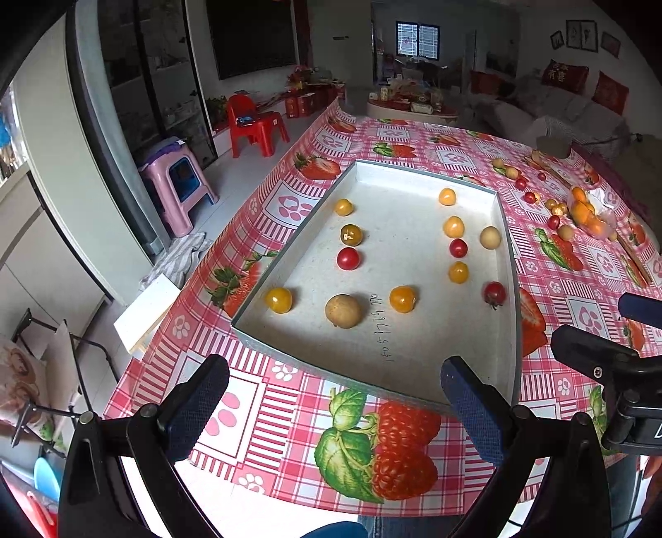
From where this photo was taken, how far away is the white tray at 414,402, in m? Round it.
About 0.14 meters.
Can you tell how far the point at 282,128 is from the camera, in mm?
About 1898 millimeters.
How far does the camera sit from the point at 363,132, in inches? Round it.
About 21 inches.
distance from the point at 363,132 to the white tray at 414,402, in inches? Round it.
About 23 inches.
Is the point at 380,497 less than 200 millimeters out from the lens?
Yes.
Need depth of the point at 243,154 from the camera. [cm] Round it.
About 190 centimeters.
